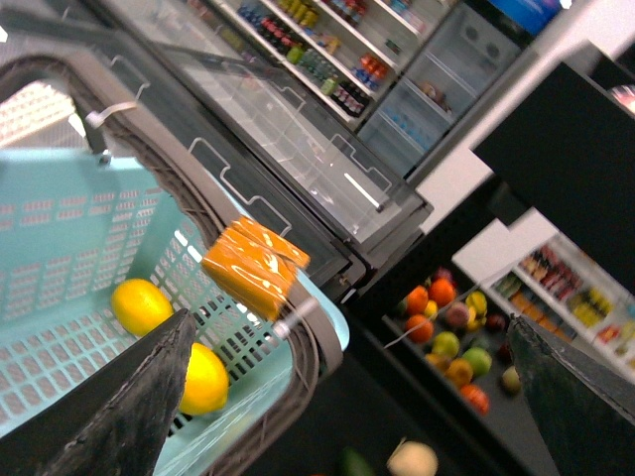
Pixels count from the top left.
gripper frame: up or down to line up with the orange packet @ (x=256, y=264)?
Down.
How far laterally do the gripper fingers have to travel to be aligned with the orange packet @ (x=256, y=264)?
0.040 m left.
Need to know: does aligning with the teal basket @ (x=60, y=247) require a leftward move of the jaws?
Yes.
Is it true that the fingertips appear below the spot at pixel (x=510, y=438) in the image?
No.
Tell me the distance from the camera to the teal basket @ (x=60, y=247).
0.383 m.
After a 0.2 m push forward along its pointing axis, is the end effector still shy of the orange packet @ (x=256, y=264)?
No.
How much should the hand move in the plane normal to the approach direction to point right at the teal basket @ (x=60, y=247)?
0.260 m left, then 0.127 m down.
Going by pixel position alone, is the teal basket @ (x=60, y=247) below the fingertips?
No.
